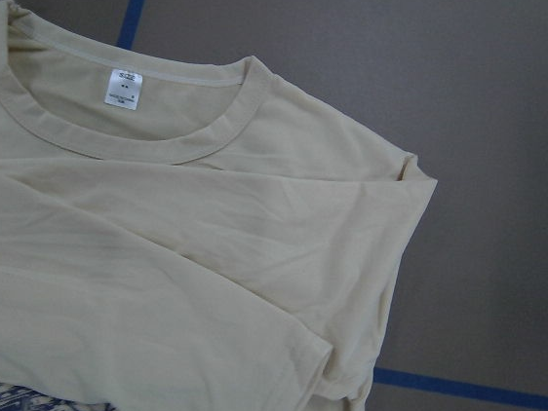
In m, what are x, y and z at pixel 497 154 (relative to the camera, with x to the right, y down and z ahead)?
(0.175, -0.040, 0.359)

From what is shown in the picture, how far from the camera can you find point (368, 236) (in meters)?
0.323

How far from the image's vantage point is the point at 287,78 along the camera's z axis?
33.8 cm

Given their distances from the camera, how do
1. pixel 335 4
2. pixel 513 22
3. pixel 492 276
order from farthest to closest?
1. pixel 513 22
2. pixel 335 4
3. pixel 492 276

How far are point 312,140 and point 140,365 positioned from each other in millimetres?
190

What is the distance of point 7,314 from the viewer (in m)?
0.268

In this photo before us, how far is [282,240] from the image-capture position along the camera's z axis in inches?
12.24

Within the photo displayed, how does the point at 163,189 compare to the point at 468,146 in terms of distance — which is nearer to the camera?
the point at 163,189

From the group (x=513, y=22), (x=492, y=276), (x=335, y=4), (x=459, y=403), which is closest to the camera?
(x=459, y=403)

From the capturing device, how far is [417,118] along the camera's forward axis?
35.2 centimetres

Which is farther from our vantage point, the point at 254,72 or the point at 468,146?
the point at 468,146

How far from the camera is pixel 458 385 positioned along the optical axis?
1.030 feet

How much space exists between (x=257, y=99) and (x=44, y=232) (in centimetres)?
16.8

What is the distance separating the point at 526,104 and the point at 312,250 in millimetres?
220

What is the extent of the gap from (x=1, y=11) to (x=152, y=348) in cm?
24.7

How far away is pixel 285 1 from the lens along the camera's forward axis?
0.351 metres

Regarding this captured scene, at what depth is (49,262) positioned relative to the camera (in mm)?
279

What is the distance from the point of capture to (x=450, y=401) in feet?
1.018

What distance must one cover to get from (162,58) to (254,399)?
239 millimetres

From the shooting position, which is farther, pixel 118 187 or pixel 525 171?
pixel 525 171

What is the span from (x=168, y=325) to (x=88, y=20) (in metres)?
0.217

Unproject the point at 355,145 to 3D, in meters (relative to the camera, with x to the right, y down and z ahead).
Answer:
(0.060, -0.044, 0.336)

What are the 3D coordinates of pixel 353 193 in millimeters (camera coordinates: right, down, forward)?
(57, -9, 328)
